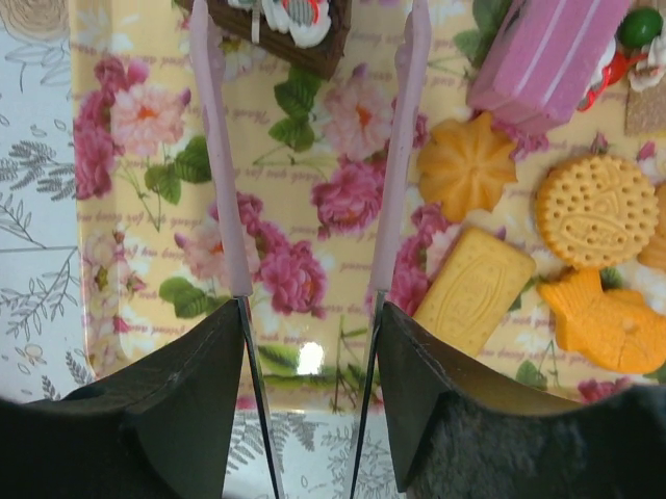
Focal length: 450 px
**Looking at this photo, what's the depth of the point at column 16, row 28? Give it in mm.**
181 millimetres.

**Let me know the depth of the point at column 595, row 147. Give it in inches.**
7.7 inches.

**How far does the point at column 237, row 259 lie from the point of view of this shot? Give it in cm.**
14.4 centimetres.

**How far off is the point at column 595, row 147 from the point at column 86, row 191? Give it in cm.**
21.5 centimetres.

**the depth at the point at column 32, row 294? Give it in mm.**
202 millimetres.

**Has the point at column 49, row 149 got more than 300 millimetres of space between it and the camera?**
Nope.

